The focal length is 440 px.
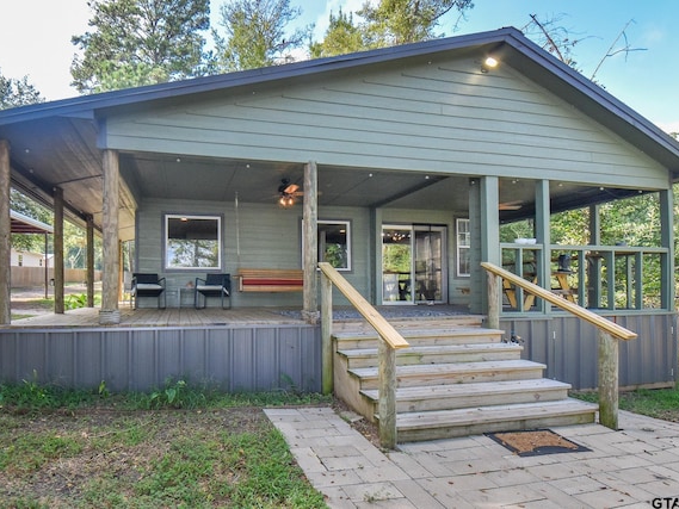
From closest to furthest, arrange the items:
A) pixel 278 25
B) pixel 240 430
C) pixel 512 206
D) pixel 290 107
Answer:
1. pixel 240 430
2. pixel 290 107
3. pixel 512 206
4. pixel 278 25

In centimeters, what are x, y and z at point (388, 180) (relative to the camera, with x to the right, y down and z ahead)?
(76, -115, 689)

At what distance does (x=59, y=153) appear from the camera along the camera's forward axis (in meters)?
5.47

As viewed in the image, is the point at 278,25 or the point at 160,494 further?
the point at 278,25

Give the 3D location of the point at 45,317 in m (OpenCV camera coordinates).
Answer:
(-3.81, 0.82, 5.62)

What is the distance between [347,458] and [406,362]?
1.55 m

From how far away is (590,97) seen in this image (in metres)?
5.98

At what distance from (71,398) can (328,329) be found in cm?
266

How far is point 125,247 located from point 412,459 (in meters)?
12.4

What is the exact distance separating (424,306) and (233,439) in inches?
225

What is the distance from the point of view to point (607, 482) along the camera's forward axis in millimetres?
2850

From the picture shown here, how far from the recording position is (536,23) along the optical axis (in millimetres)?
14152

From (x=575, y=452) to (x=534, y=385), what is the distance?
99cm

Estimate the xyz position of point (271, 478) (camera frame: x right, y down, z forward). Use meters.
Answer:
(-0.43, 1.40, 2.75)

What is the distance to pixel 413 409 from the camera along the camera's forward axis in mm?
3827

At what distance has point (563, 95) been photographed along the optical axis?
20.4ft

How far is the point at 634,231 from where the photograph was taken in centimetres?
1295

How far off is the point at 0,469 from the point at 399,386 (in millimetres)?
3069

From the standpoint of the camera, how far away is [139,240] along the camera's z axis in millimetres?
7978

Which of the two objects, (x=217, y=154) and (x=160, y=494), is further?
(x=217, y=154)

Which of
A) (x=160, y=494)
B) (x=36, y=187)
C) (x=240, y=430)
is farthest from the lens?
(x=36, y=187)

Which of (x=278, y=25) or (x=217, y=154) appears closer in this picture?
(x=217, y=154)

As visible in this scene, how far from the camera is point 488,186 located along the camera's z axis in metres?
5.96
